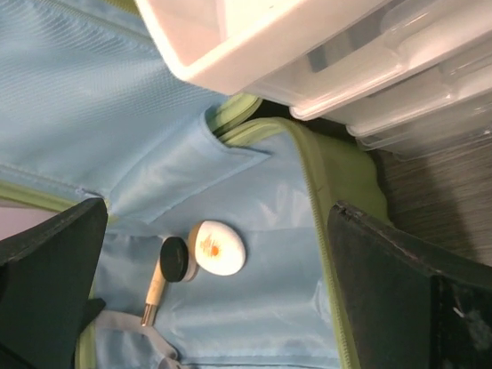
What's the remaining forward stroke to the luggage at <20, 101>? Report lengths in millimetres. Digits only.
191

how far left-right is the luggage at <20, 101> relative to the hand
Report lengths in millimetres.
left by 185

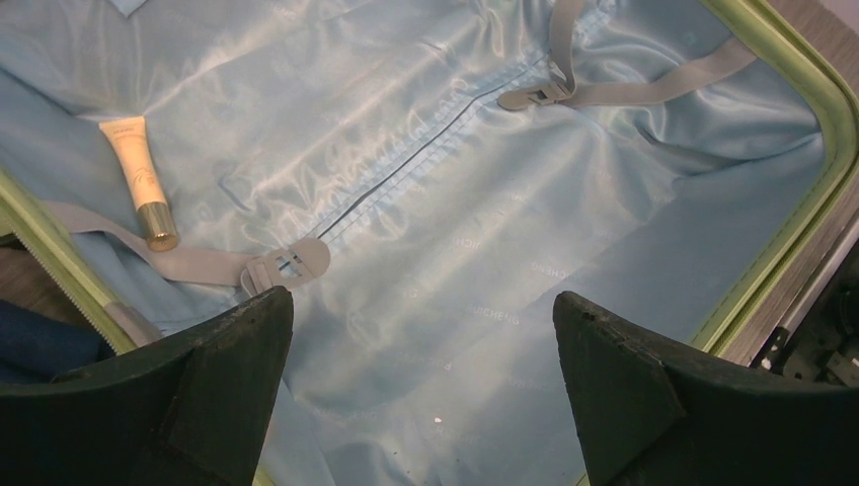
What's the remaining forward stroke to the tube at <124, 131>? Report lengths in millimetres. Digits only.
188

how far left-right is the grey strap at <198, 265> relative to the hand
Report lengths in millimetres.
left by 154

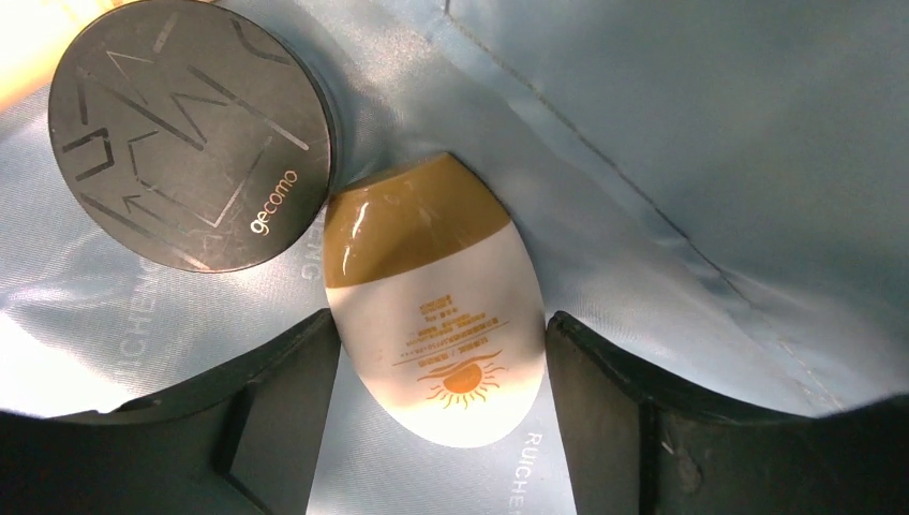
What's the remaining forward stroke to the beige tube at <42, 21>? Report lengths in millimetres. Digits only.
22

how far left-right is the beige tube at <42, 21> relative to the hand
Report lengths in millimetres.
left by 85

